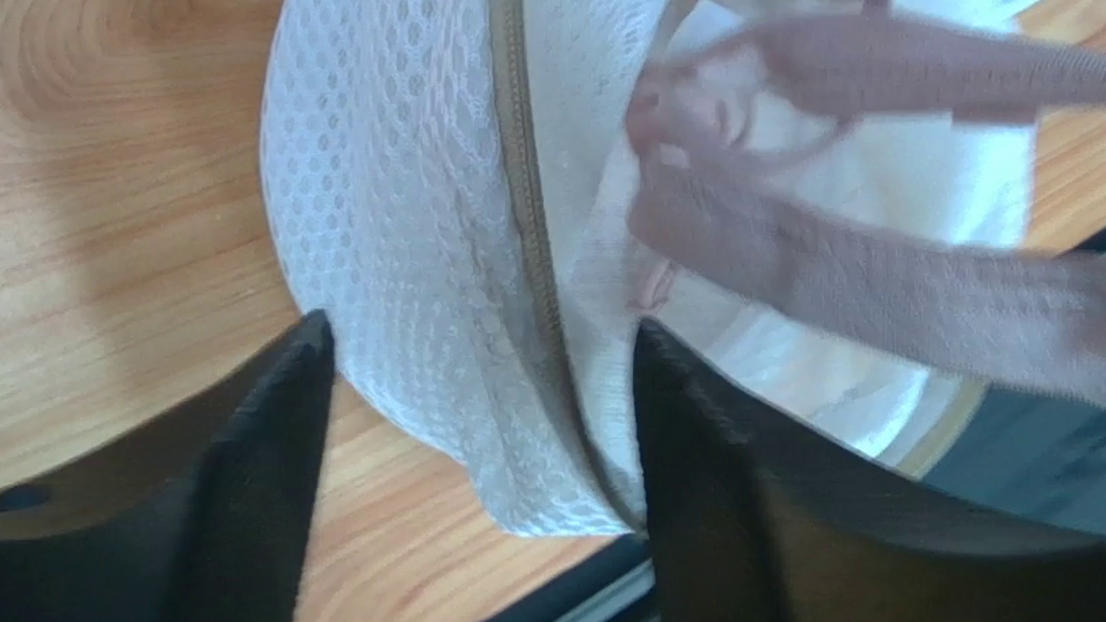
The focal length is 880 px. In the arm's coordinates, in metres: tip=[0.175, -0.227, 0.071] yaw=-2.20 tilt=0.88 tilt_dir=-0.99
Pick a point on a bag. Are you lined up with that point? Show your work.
Bag: pixel (572, 106)
Where the gripper would land if lowered straight down: (480, 337)
Error right in the picture ≈ 0.005 m
Error up in the picture ≈ 0.039 m
Picture right, in the arm's axes = (cos(yaw), sin(yaw)) = (cos(-2.20), sin(-2.20)) = (-0.589, -0.808)
Picture up, in the arm's axes = (-sin(yaw), cos(yaw)) = (0.808, -0.589)
Move = error right × picture right + error up × picture up = 0.005 × (-0.589, -0.808) + 0.039 × (0.808, -0.589) = (0.029, -0.027) m
Target = tip + move = (0.175, -0.227) + (0.029, -0.027) = (0.204, -0.254) m
Distance to move = √(0.029² + (-0.027)²) = 0.040 m
Lined up (within 0.02 m)? 0.040 ≥ 0.02, so no
